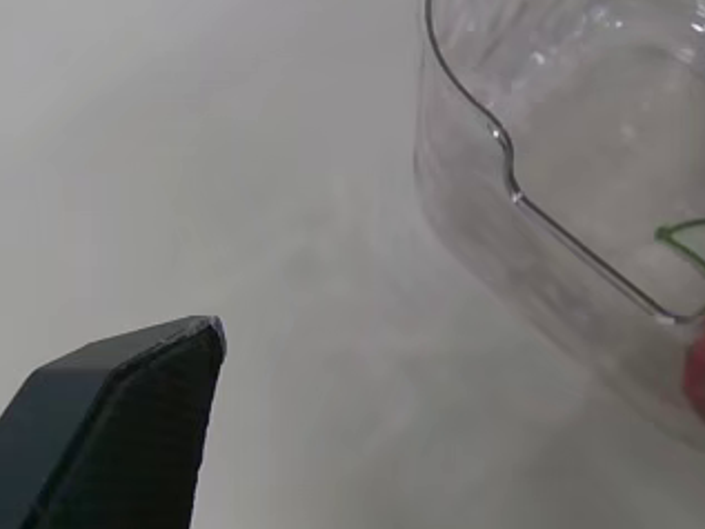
[INFO] range to the spot at pixel (637, 67): 28 centimetres
[INFO] the spot at pixel (634, 407) z-depth: 23 centimetres
[INFO] the spot at pixel (699, 123) camera range: 28 centimetres
